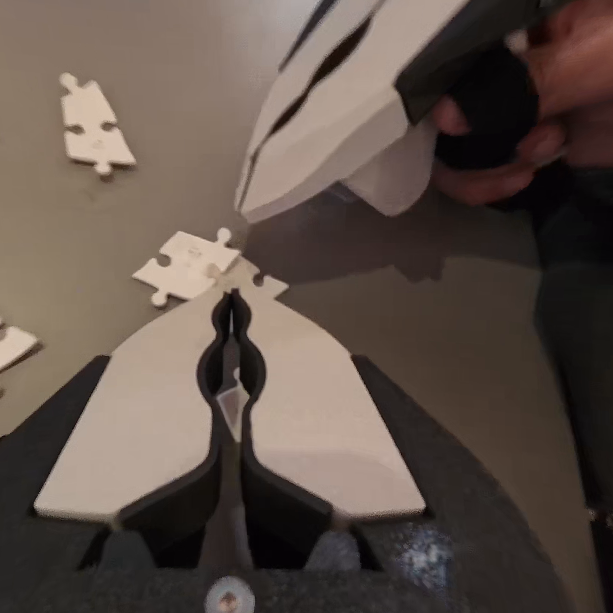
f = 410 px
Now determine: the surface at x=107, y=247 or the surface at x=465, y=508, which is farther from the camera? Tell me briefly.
The surface at x=107, y=247, I'd say.
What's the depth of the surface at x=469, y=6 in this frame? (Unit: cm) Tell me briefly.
11.1 centimetres or so.
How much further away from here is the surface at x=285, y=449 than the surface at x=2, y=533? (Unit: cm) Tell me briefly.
2.1 centimetres, approximately.
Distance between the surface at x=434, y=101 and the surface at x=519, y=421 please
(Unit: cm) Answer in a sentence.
It's about 15.2 centimetres.
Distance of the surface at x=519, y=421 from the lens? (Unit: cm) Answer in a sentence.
I'd estimate 20.7 centimetres.
